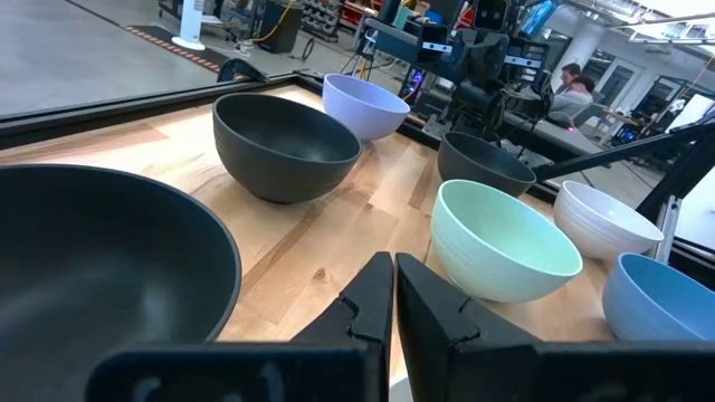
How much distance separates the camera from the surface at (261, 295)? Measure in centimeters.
28 centimetres
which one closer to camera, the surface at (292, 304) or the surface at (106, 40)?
The surface at (292, 304)
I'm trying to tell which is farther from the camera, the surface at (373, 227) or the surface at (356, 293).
The surface at (373, 227)
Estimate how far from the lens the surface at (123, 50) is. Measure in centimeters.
216 centimetres
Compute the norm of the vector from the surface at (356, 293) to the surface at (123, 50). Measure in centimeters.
270 centimetres
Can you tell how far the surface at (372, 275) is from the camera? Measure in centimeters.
9 centimetres
